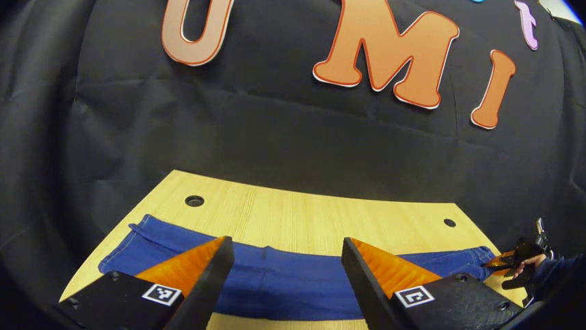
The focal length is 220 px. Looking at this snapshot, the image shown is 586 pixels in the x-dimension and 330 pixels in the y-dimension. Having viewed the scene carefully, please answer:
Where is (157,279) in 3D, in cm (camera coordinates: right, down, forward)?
(-6.9, 7.0, 8.3)

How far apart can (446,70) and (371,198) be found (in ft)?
1.788

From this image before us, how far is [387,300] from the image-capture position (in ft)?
0.245

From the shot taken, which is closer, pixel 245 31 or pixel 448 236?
pixel 245 31

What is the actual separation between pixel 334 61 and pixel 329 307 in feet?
2.042

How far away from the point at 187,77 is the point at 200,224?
0.460 m

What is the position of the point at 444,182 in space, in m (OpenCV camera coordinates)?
(0.573, 0.087, 0.685)

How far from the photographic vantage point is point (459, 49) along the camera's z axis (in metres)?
0.397

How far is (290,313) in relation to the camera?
0.319 metres

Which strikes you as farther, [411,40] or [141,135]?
[141,135]

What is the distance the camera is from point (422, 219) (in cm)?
69.1

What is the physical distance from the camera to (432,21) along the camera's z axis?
36.7cm

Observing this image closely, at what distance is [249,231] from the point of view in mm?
542

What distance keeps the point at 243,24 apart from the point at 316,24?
0.181 m

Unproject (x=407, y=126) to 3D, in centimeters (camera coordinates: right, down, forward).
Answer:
(32.9, -12.1, 56.0)

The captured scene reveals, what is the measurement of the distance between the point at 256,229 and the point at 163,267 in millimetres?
475

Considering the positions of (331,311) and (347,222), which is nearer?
(331,311)

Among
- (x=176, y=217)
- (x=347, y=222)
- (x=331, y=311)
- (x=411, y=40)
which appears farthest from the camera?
(x=347, y=222)

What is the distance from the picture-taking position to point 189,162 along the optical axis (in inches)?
27.59

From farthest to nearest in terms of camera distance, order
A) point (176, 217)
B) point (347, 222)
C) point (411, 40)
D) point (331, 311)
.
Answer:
1. point (347, 222)
2. point (176, 217)
3. point (411, 40)
4. point (331, 311)

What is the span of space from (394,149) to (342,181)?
0.679 feet

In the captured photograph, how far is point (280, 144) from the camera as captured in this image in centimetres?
63.7

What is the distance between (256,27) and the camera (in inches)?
16.97
